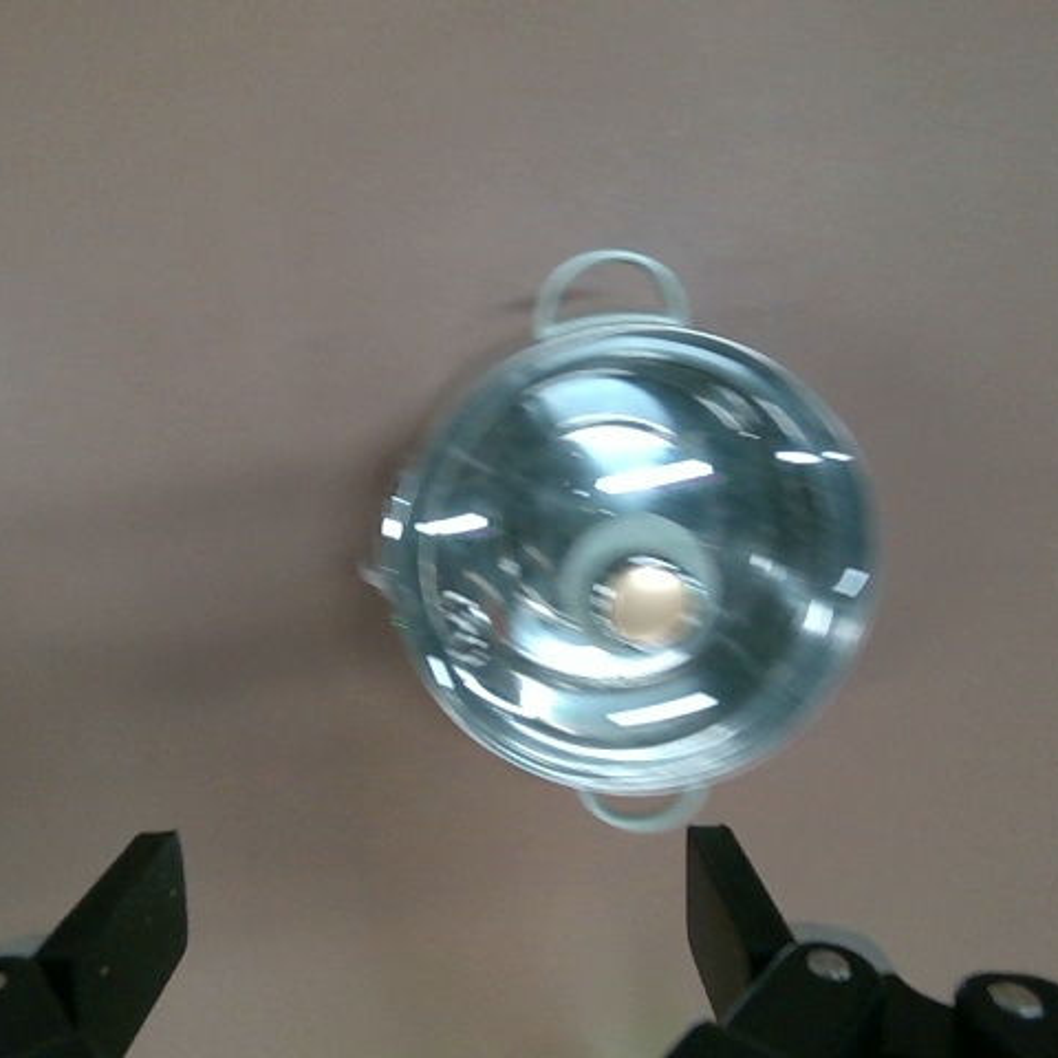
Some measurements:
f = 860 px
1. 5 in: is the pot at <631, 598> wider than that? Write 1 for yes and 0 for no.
1
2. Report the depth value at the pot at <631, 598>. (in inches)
15.2
